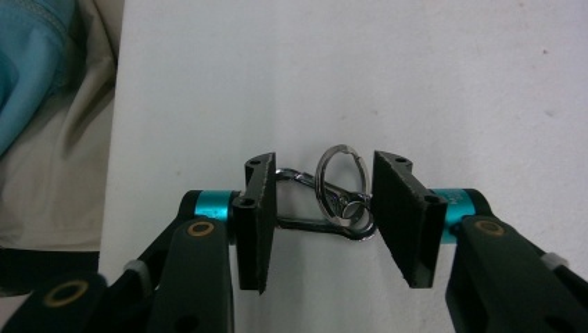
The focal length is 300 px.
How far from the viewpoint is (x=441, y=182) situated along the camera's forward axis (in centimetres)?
12.7

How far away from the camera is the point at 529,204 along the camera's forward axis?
0.126m

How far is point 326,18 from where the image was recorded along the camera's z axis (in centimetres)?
14.3

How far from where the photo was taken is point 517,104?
137mm

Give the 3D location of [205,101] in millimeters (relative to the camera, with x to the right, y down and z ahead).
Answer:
(-38, -28, 131)

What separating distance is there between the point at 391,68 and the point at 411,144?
37 millimetres

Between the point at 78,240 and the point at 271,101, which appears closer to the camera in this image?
the point at 271,101

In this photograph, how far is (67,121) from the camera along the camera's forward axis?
0.868 feet

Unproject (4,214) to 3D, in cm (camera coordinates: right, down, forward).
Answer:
(-24.7, 4.2, 25.6)

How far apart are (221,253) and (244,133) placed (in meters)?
0.075

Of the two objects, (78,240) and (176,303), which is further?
(78,240)

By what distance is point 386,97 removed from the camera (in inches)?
5.32

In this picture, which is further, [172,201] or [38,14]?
[38,14]

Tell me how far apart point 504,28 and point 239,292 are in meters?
0.172

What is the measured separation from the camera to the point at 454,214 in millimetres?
73

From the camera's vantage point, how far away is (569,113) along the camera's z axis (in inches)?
5.42

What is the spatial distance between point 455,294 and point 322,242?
57 mm

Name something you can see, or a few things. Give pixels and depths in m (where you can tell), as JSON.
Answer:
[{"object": "key ring", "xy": [343, 172]}, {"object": "silver carabiner clip", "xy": [305, 224], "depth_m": 0.118}]
